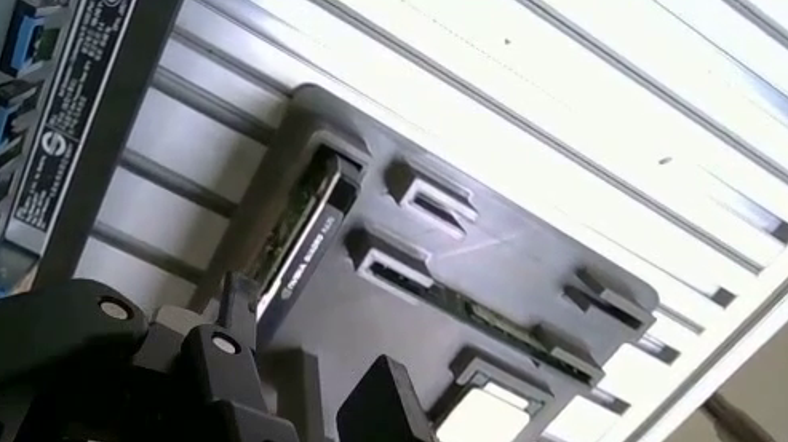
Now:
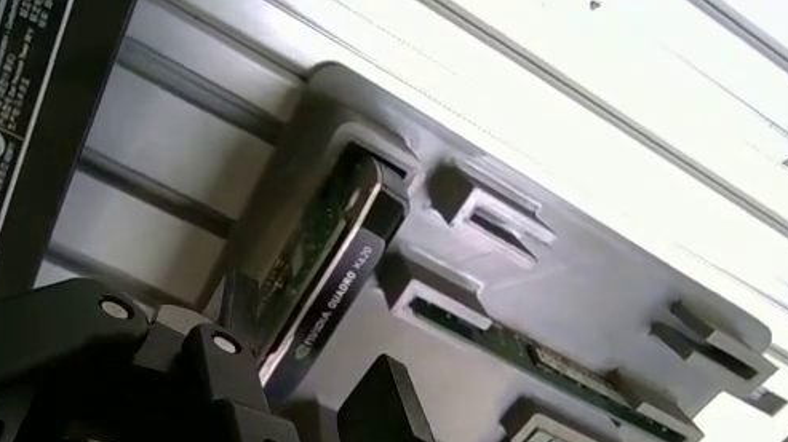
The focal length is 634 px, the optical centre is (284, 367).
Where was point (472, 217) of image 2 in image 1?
[415, 200]
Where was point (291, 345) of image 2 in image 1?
[278, 289]
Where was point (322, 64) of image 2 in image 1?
[303, 85]
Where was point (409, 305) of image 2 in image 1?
[370, 268]
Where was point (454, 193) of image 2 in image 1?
[402, 182]
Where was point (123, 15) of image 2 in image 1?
[156, 52]
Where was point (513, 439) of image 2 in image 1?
[458, 380]
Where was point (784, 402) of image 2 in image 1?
[677, 354]
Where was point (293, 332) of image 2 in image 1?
[279, 280]
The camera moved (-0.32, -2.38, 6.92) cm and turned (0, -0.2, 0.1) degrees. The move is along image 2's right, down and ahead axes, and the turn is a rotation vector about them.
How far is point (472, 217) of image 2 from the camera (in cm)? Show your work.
In image 1: (415, 200)
Lens distortion: small
With the camera's turn undone = (415, 200) rotated by (0, 0.2, -0.1) degrees = (417, 200)
Parallax in x = 417 - 472 = -55 px
Pixels from centre = 417 - 284 = 133 px
Depth = (focal length · move right - pixels from centre · move ahead) / parallax = (634 · (-0.32) - 133 · 6.92) / (-55) = (-202.88 - 920.36) / (-55) = -1123.24 / (-55) = 20.4 cm
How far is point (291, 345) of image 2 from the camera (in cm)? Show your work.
In image 1: (278, 289)
Lens distortion: small
With the camera's turn undone = (278, 289) rotated by (0, 0.2, -0.1) degrees = (280, 289)
Parallax in y = 289 - 345 = -56 px
Pixels from centre = 289 - 367 = -78 px
Depth = (focal length · move down - pixels from centre · move ahead) / parallax = (634 · (-2.38) - (-78) · 6.92) / (-56) = (-1508.92 - (-539.76)) / (-56) = -969.16 / (-56) = 17.3 cm
